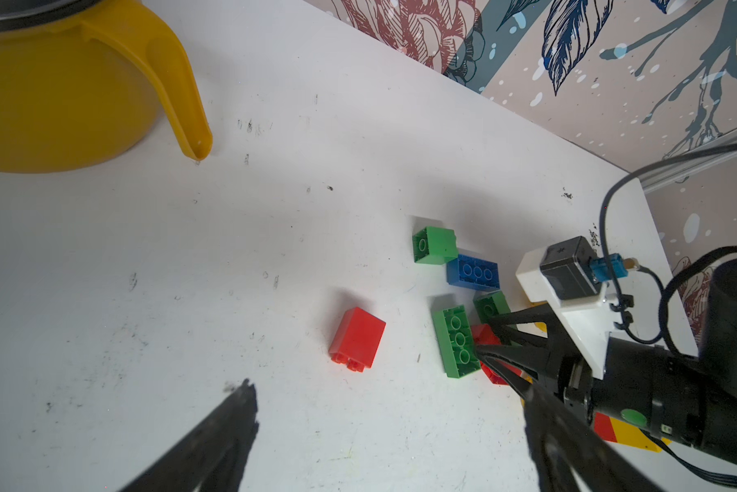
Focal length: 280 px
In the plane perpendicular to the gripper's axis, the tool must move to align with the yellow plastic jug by 163 millimeters to the left and 102 millimeters up.
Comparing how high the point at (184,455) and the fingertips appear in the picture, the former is lower.
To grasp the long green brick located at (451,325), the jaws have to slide right.
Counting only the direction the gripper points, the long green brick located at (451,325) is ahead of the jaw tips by 166 millimeters.
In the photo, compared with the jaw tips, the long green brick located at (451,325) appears higher.
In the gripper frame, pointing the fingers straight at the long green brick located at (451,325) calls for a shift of 69 millimeters to the right and 124 millimeters down.
